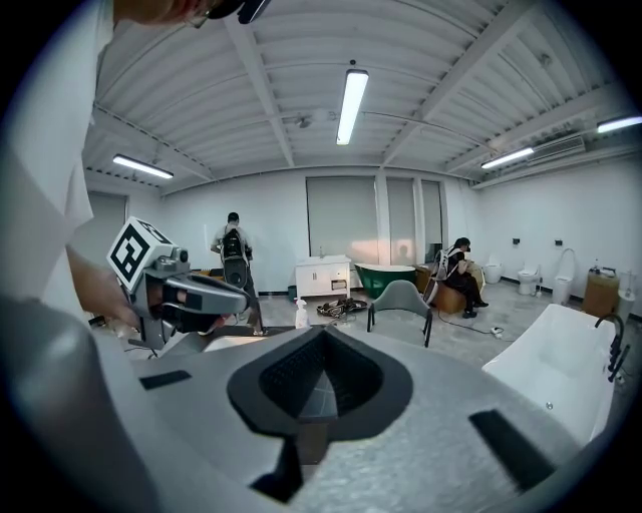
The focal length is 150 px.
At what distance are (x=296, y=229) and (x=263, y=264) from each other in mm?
1053

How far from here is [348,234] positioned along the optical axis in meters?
3.31

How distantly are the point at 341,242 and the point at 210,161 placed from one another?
3332mm

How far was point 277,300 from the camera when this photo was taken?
2.99 meters

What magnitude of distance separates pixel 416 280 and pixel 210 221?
4.80m

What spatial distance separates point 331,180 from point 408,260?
259.4 centimetres

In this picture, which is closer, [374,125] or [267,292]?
[374,125]

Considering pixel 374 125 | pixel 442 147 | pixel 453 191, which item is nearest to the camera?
pixel 374 125

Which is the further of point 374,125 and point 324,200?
point 324,200

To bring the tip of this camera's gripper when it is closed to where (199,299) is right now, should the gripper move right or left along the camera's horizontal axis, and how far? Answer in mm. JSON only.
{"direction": "left", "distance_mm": 136}

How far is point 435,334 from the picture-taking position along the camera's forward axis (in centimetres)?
146.4

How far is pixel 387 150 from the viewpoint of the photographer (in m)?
2.54

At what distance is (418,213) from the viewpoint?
3192 millimetres

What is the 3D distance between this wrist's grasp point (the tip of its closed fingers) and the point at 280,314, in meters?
2.60

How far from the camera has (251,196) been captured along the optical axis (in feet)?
10.31

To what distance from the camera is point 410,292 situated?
4.077 feet

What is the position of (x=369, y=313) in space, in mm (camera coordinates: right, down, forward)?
(400, 513, 1198)

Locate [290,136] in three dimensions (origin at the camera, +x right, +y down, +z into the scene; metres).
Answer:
(-0.525, -1.919, 2.134)

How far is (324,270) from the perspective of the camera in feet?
8.99

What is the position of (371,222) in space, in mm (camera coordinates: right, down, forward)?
(1118, -666, 3304)

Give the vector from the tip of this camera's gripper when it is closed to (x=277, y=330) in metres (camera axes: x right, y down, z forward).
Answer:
(-0.227, 0.355, 0.620)

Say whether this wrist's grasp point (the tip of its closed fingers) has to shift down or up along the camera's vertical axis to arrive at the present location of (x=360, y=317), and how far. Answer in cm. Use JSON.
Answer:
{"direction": "down", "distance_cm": 93.0}

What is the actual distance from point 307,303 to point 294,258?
3.320 ft

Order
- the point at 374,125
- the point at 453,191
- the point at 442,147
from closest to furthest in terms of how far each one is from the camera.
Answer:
the point at 374,125 → the point at 442,147 → the point at 453,191

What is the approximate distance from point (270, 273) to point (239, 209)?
5.296ft

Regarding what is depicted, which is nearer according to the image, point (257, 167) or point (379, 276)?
point (379, 276)

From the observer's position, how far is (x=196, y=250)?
10.408 ft
